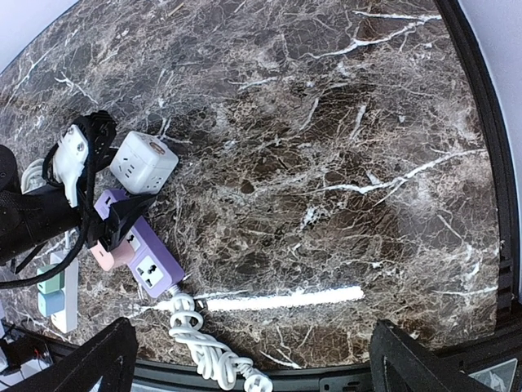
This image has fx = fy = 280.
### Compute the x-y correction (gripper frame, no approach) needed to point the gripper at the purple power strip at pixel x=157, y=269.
12.2 centimeters left, then 13.7 centimeters down.

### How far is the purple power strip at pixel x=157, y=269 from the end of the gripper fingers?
26.7 centimeters.

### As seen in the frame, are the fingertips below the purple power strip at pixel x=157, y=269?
Yes.

